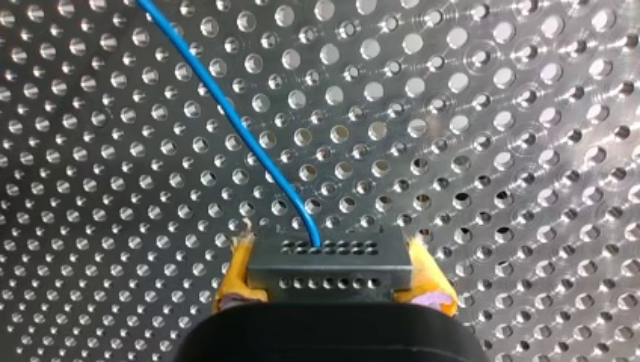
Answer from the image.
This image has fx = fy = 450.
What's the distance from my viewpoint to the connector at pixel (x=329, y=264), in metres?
roughly 0.112 metres

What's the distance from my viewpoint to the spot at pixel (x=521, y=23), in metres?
roughly 0.202 metres

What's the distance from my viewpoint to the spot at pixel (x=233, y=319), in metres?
roughly 0.084 metres

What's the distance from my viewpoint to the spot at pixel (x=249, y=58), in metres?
roughly 0.233 metres

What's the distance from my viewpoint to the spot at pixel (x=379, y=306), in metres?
roughly 0.086 metres

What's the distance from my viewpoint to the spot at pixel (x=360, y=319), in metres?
roughly 0.083 metres

